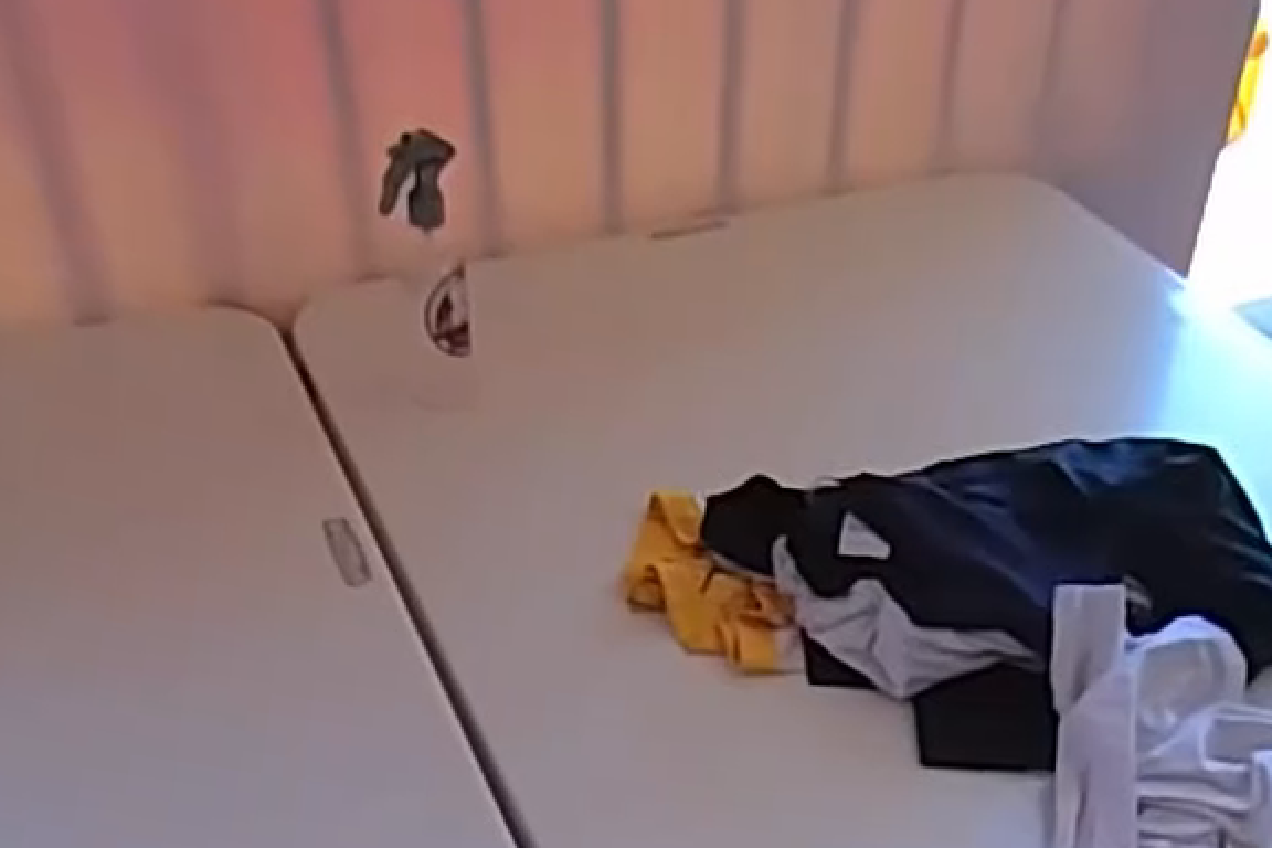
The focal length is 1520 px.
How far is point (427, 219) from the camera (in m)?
1.088
